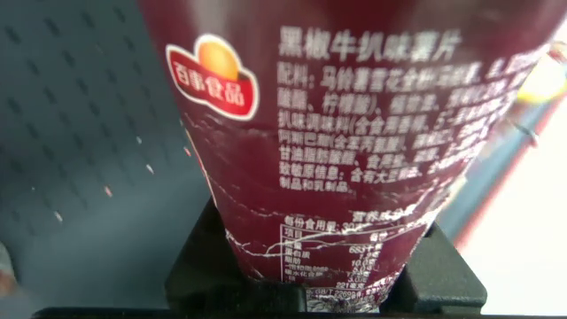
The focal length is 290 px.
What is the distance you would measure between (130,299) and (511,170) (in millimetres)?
536

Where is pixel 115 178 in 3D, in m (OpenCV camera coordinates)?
(-0.178, 0.016, 0.307)

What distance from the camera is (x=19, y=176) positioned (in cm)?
24.6

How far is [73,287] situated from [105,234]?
52mm

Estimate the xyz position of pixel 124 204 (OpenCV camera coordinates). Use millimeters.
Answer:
(-172, 45, 313)

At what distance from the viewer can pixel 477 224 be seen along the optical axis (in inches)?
14.20

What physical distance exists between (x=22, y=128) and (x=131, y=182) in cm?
11.0

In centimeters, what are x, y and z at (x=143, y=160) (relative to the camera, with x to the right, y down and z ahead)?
(-15.4, -0.3, 32.1)

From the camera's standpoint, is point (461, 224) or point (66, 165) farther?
point (461, 224)

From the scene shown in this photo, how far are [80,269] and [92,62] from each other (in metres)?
0.19

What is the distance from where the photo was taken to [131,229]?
0.980 ft

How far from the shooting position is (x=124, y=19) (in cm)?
23.9

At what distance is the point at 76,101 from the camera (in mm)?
247

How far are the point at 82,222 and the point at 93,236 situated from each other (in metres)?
0.02

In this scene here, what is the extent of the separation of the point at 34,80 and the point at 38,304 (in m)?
0.19

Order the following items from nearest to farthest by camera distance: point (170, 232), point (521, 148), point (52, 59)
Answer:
point (52, 59) < point (170, 232) < point (521, 148)

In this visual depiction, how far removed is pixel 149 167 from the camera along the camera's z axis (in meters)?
0.33

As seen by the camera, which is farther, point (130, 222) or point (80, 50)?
point (130, 222)

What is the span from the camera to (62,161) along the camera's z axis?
0.862 feet

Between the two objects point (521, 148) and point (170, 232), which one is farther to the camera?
point (521, 148)

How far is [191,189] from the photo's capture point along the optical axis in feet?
1.13

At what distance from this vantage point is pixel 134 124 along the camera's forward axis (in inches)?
11.56

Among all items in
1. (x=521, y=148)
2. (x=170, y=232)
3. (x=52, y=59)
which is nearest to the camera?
(x=52, y=59)
